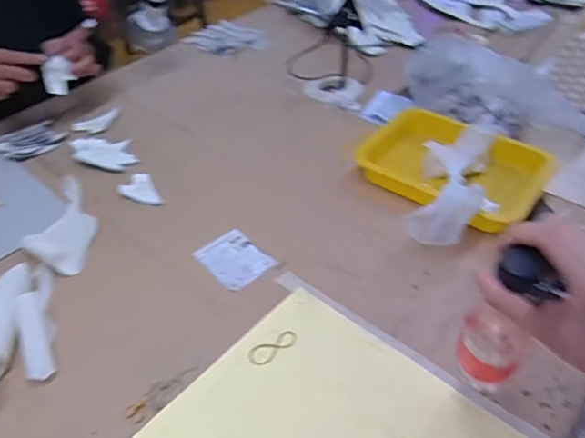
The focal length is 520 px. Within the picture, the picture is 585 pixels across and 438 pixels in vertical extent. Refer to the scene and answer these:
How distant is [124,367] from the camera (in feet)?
1.818

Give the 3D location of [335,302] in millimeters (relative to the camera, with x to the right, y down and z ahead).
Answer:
(51, 100, 625)

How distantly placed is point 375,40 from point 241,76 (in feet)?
1.173

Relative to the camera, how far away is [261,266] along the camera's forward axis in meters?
0.660

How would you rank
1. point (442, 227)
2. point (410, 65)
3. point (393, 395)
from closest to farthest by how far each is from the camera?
point (393, 395)
point (442, 227)
point (410, 65)

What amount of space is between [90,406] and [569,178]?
2.587 feet

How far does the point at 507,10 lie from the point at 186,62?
0.851 m

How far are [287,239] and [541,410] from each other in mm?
350

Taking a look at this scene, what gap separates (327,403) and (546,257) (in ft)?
0.920

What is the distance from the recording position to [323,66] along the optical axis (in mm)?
1010

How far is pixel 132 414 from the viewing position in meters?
0.519

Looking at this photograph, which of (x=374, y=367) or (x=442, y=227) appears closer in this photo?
(x=374, y=367)

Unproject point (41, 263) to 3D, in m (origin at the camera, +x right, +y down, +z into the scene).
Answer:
(-0.313, 0.056, 0.641)

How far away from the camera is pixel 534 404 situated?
0.533 meters

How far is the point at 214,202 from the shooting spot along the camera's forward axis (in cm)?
74.7

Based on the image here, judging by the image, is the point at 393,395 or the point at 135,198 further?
the point at 135,198

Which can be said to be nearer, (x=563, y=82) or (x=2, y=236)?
(x=2, y=236)

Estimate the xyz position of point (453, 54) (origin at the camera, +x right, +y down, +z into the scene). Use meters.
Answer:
(0.276, -0.281, 0.897)

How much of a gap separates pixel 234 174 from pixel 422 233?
0.299 meters

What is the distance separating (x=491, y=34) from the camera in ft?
4.162

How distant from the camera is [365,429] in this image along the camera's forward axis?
0.511 m

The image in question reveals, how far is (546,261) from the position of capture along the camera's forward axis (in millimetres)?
343

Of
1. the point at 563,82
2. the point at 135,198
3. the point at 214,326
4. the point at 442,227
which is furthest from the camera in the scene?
the point at 563,82
